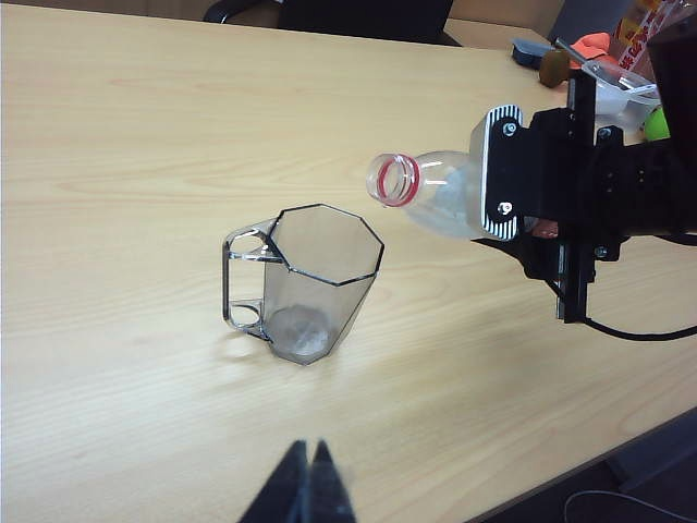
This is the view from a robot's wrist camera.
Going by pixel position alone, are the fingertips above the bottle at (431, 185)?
No.

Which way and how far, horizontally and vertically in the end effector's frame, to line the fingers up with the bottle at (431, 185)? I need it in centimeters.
5.3 centimeters to the right, then 2.8 centimeters down.

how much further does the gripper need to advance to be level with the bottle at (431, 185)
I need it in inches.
About 9.0 inches.

